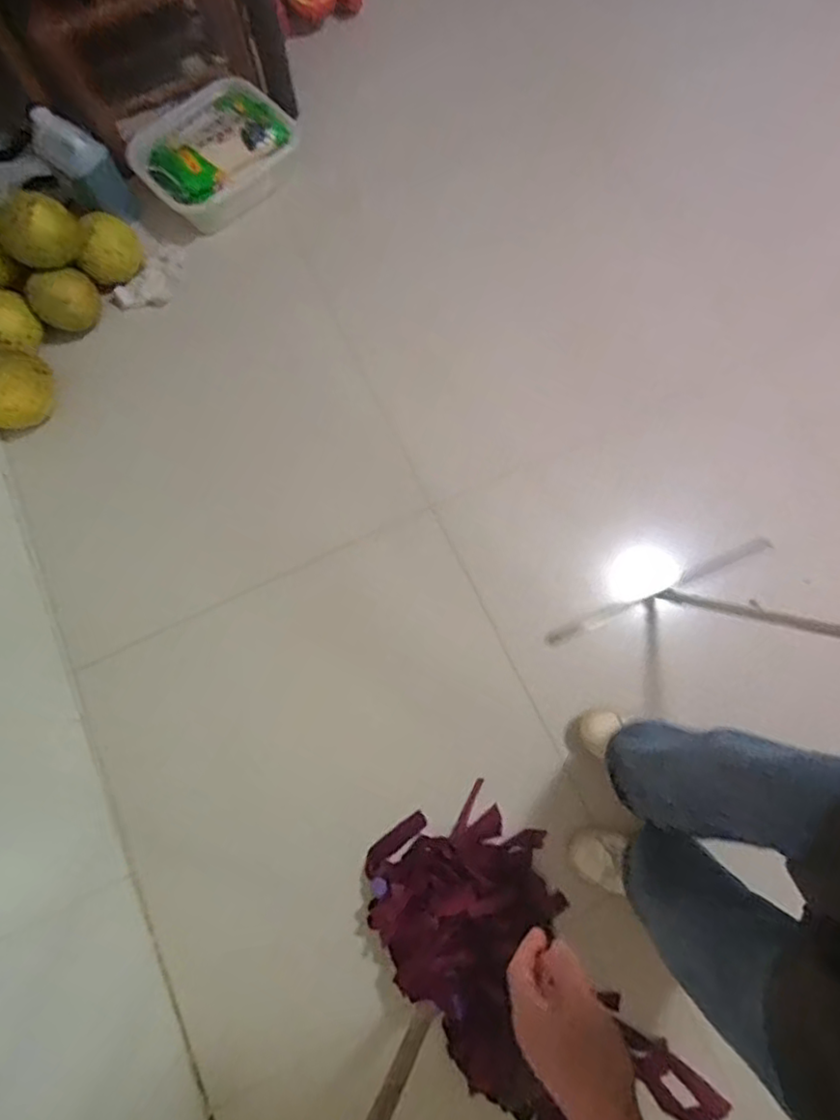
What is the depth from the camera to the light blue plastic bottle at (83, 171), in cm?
138.3
